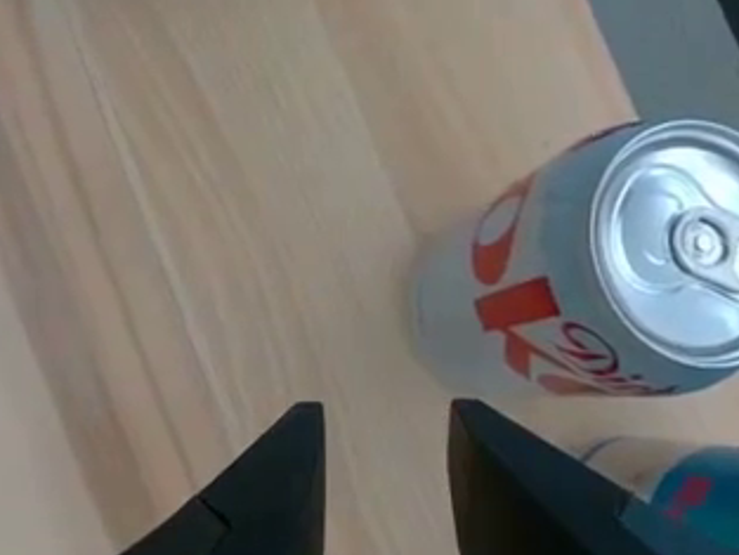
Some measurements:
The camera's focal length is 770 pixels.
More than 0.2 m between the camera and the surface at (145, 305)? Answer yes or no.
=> Yes
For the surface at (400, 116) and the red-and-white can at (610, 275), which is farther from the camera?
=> The surface at (400, 116) is deeper.
